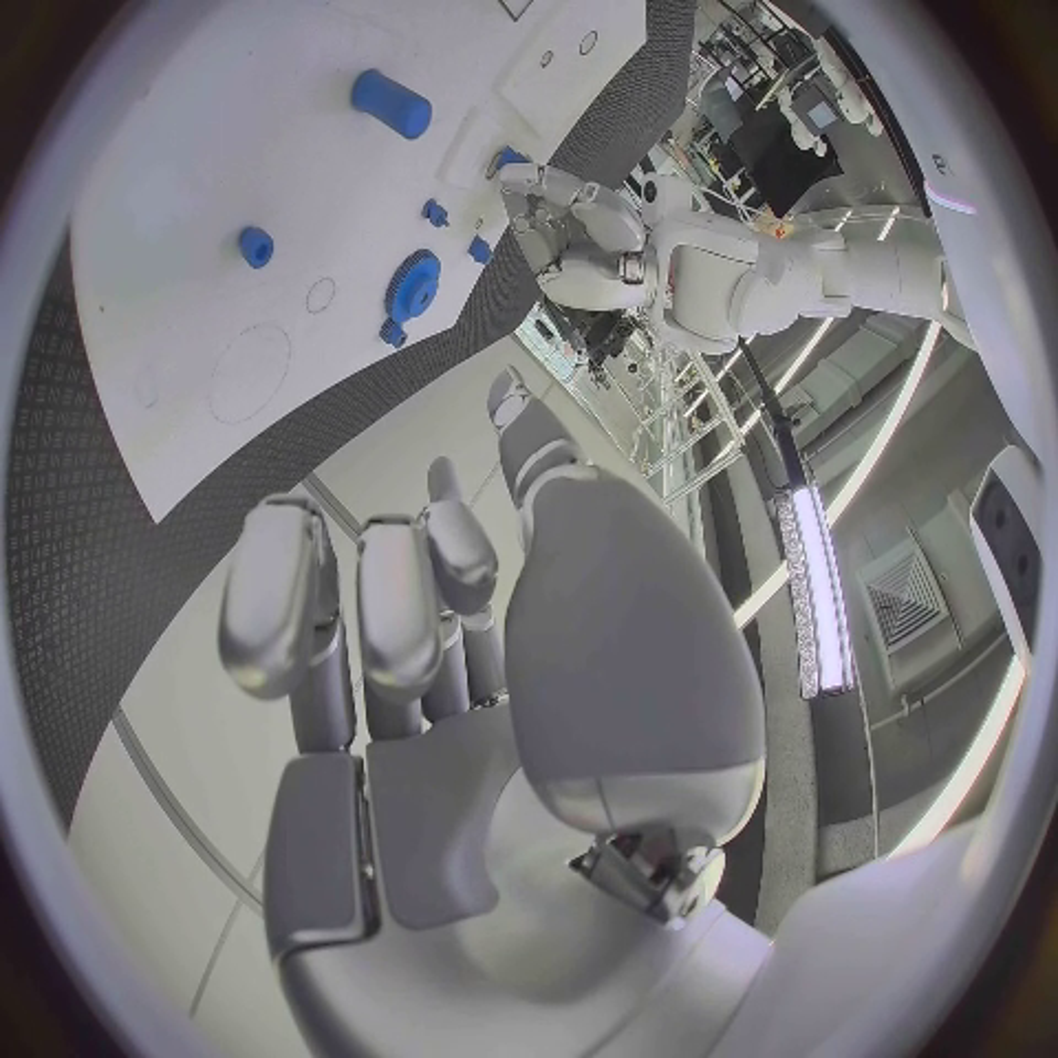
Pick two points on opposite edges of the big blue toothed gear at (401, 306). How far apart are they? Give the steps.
Actual size ~ 7.8 cm
Edge pixels: (384, 335), (433, 254)
Size in the image = sqrt((433 - 384)**2 + (335 - 254)**2) = 95 px
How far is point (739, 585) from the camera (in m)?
2.274
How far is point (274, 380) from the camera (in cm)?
16.3
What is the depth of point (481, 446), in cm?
127.4
